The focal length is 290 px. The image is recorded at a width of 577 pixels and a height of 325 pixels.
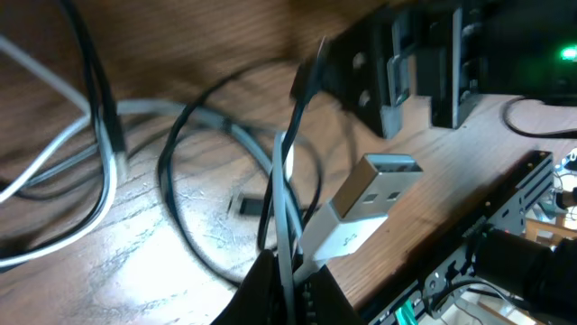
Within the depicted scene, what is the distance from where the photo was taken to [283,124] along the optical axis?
23.2 centimetres

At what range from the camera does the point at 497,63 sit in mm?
144

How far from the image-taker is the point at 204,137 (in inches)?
8.05

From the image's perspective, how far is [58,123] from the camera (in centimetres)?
16.4

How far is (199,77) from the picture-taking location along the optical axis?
0.196 meters

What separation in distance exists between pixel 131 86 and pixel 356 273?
0.260 metres

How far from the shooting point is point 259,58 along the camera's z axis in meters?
0.213

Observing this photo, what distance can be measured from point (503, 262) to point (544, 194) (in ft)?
0.642

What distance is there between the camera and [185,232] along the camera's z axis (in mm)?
210

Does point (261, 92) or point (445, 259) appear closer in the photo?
point (261, 92)

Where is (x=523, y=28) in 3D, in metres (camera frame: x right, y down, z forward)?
(0.106, -0.061, 0.132)

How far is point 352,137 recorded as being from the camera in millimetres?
266

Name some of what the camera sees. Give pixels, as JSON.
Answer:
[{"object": "white USB cable", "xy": [359, 215]}]

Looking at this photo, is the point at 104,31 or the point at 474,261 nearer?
the point at 104,31

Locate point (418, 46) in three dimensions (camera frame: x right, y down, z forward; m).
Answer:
(0.064, -0.058, 0.146)

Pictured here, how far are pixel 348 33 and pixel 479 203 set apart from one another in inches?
13.44

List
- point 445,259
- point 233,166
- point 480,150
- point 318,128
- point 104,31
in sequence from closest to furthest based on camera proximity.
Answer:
point 104,31, point 233,166, point 318,128, point 445,259, point 480,150

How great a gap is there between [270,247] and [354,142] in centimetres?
12.0
